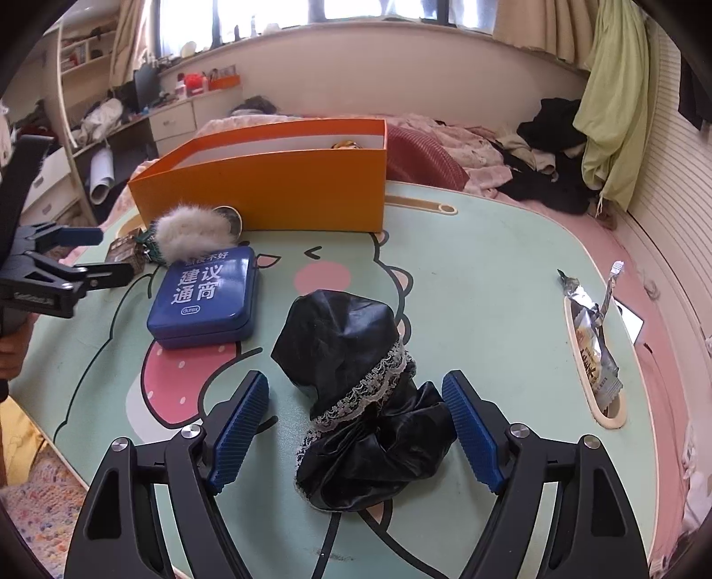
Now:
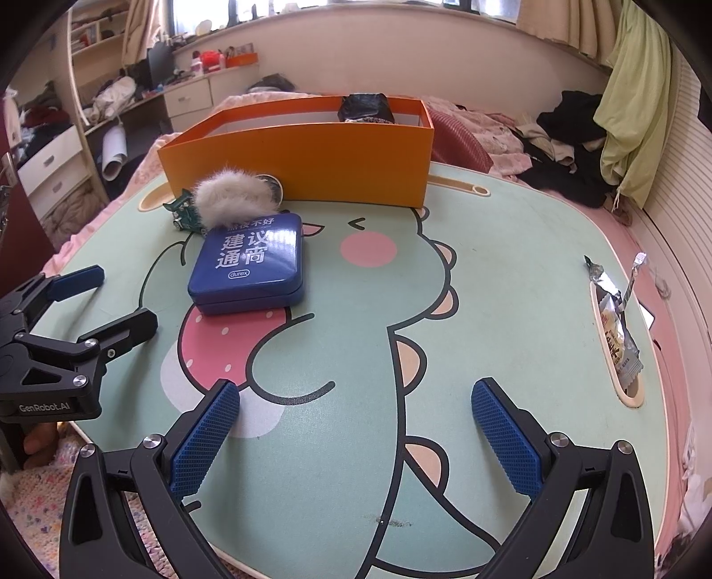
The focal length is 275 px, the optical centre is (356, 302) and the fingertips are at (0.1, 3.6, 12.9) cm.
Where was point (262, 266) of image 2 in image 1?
[212, 302]
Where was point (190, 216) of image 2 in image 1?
[156, 250]
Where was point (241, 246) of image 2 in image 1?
[195, 282]
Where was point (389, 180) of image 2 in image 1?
[345, 206]
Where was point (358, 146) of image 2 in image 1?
[311, 173]
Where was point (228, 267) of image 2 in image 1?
[181, 302]
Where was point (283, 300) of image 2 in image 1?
[233, 335]
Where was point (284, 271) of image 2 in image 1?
[232, 307]
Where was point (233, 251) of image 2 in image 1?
[188, 287]
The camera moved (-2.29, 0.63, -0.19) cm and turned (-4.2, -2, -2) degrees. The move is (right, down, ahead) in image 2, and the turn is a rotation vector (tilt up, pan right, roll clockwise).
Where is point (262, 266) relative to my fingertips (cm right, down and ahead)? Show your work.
Same point in image 1: (212, 302)
Lens distortion: too large to triangulate
Depth: about 13.5 cm
Right of the camera: about -4.8 cm
Down from the camera: about -1.9 cm
From the fingertips = (right, down, depth) - fingertips = (-4.8, -1.9, 13.5) - (0.1, 3.6, 12.9) = (-4.9, -5.5, 0.6) cm
Between the fingers? no
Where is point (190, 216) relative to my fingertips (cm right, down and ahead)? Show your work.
Same point in image 1: (156, 250)
Lens distortion: too large to triangulate
Depth: about 18.1 cm
Right of the camera: about -13.2 cm
Down from the camera: about -6.8 cm
From the fingertips = (right, down, depth) - fingertips = (-13.2, -6.8, 18.1) - (0.1, 3.6, 12.9) = (-13.3, -10.4, 5.2) cm
Between the fingers? no
